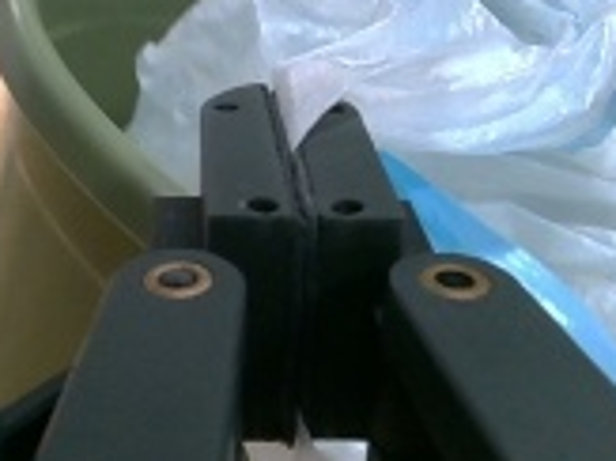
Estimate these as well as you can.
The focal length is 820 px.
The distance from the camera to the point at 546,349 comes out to three inches.
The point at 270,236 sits three inches from the camera.
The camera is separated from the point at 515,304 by three inches.
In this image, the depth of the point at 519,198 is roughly six inches.
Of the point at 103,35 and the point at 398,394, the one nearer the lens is the point at 398,394.
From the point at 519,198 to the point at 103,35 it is six inches.
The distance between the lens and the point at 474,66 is six inches.
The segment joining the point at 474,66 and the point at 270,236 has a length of three inches.
